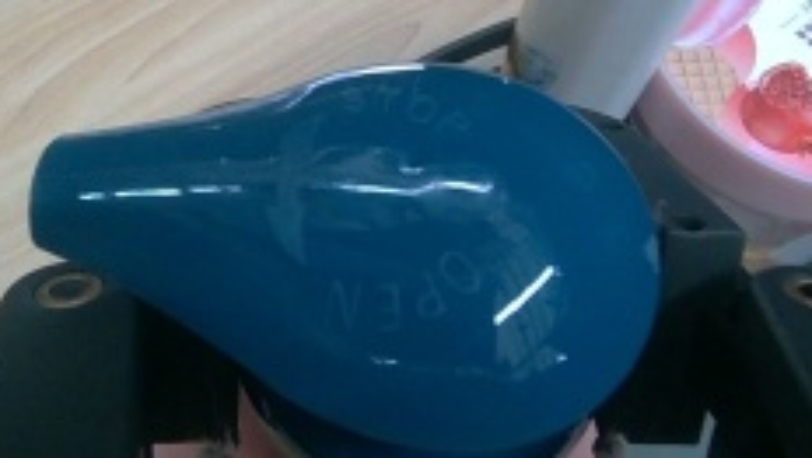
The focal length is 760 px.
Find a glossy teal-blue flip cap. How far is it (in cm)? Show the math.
Pixel: (383, 222)
Endpoints: (71, 260), (656, 260)
Apparent size = 656 − 71 = 585 px
Real size ≈ 5.8 cm
Distance from the camera = focal length × real size / apparent size = 760 × 5.8 / 585 = 7.5 cm
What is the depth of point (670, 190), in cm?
8.7
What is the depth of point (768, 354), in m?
0.068
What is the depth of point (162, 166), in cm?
7.5
